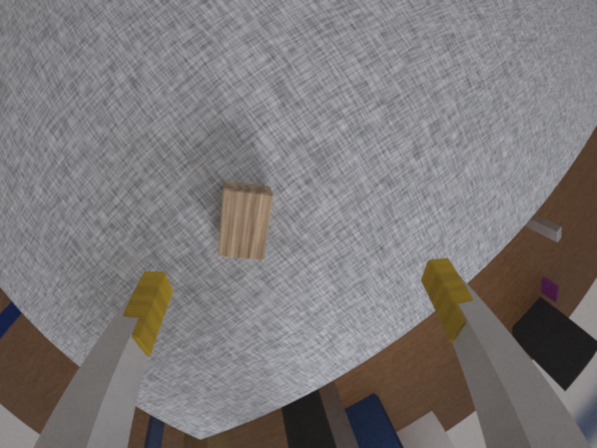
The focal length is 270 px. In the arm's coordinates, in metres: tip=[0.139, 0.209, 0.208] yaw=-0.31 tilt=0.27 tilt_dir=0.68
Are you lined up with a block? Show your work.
Block: at (245, 220)
Going straight down, the gripper lands at: (269, 197)
Gap right in the picture ≈ -0.021 m
Gap up in the picture ≈ -0.008 m
Picture right, in the arm's axes = (cos(yaw), sin(yaw)) = (cos(-0.31), sin(-0.31)) = (0.952, -0.305)
Picture up, in the arm's axes = (-sin(yaw), cos(yaw)) = (0.305, 0.952)
Move = gap right × picture right + gap up × picture up = -0.021 × (0.952, -0.305) + (-0.008) × (0.305, 0.952) = (-0.022, -0.001) m
Goal = tip + move = (0.139, 0.209) + (-0.022, -0.001) = (0.117, 0.208) m
Length of the move = √((-0.022)² + (-0.001)²) = 0.022 m
Lined up (within 0.02 m)? 0.022 ≥ 0.02, so no
